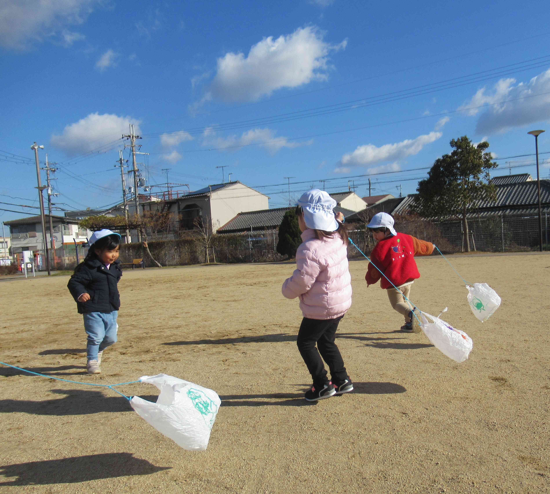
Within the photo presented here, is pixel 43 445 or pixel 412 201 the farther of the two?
pixel 412 201

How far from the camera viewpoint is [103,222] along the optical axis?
34.8 meters

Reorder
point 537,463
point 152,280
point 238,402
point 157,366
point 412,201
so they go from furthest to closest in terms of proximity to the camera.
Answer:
point 412,201, point 152,280, point 157,366, point 238,402, point 537,463

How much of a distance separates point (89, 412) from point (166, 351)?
1.74m

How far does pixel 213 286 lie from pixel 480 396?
9913 mm

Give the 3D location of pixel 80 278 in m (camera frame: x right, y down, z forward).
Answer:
(-1.91, 0.31, 4.21)

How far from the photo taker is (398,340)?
16.2ft

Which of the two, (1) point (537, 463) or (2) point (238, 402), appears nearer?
(1) point (537, 463)

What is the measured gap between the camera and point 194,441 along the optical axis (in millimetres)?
2342

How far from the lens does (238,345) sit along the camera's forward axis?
5.09 meters

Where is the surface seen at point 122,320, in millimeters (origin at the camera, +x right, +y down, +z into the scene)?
(-2621, 1261, 7355)

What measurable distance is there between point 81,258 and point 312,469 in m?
39.0

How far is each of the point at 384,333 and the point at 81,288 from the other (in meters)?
3.47

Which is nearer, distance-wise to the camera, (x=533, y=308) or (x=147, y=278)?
(x=533, y=308)

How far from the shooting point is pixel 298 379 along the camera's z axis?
377 cm

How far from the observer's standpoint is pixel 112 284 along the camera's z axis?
174 inches

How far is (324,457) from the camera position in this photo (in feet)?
7.95

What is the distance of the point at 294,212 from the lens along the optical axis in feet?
89.8

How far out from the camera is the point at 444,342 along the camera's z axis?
3.60 meters

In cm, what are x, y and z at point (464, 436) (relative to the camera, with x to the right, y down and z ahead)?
(114, 113, 257)

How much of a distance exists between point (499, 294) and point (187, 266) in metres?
22.9

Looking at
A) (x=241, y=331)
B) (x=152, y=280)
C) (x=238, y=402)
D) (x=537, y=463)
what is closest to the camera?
(x=537, y=463)

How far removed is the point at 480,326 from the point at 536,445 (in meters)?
3.08
